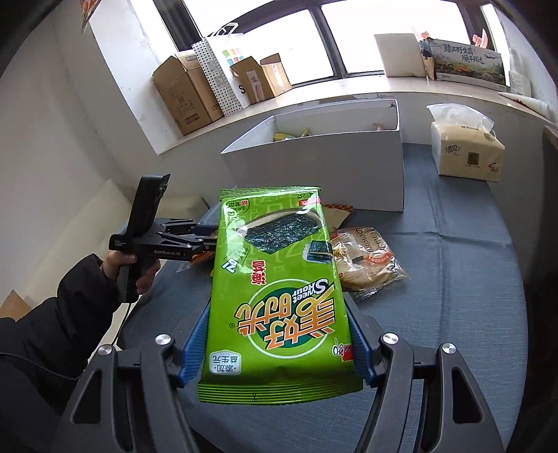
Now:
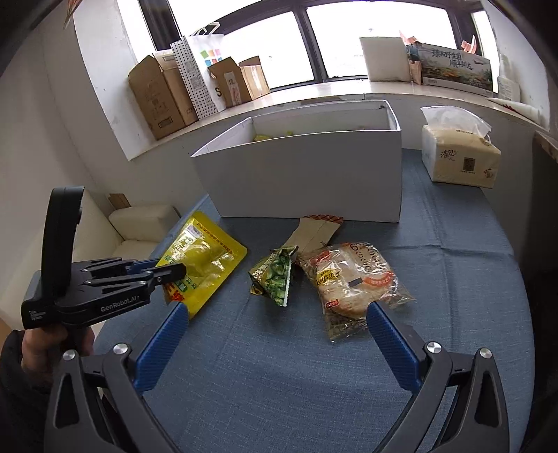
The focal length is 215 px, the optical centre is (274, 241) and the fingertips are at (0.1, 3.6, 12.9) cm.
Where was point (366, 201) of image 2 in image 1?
[372, 192]
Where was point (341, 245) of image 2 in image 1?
[348, 229]
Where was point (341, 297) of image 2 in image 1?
[345, 271]
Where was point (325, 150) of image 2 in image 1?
[336, 148]
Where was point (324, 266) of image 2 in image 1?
[333, 246]
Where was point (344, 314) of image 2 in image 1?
[346, 285]
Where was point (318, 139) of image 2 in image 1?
[329, 139]
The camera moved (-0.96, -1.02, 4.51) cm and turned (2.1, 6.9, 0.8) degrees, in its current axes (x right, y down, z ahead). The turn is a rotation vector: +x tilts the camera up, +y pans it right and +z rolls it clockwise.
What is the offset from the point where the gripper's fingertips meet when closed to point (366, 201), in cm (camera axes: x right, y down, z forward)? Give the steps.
In image 1: (372, 192)
Lens distortion: too large to triangulate
Depth ≈ 23.7 cm
Right of the camera ≈ 10.9 cm
Down from the camera ≈ -4.8 cm
Offset = (right, down, depth) − fingertips = (10.9, -4.8, 23.7) − (0.1, 3.6, 12.9) = (10.8, -8.4, 10.8) cm
Between the fingers? no
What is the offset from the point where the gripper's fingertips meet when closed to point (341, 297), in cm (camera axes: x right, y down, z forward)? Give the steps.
In image 1: (345, 271)
Lens distortion: small
Corrected for the turn = (345, 271) rotated by (-2.1, -6.9, -0.8) degrees = (318, 277)
Shift in x = 318 − 341 = -23 px
Pixels from centre = 318 − 274 = 44 px
Depth = (focal length × move right − pixels from centre × move ahead) ÷ shift = (215 × (-0.96) − 44 × 4.51) ÷ (-23) = (-206.4 − 198.44) ÷ (-23) = -404.84 ÷ (-23) = 17.6 cm
Right of the camera ≈ 5.8 cm
Down from the camera ≈ 4.9 cm
Offset = (right, down, depth) − fingertips = (5.8, 4.9, 17.6) − (0.1, 3.6, 12.9) = (5.7, 1.3, 4.7) cm
Between the fingers? no
